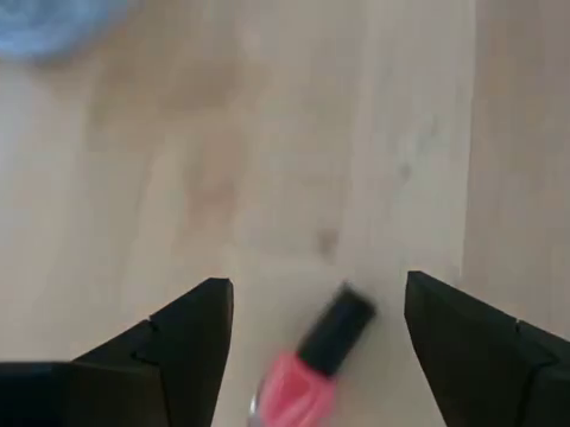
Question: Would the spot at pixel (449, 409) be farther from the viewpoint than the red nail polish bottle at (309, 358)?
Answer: Nope

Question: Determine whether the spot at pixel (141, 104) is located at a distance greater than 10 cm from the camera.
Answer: Yep

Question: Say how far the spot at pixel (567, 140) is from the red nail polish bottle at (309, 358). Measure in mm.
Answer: 126 mm

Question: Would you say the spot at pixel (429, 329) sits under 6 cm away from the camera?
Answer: Nope

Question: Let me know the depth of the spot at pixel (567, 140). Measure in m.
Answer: 0.144 m

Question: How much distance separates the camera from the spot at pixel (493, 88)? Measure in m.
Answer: 0.157 m

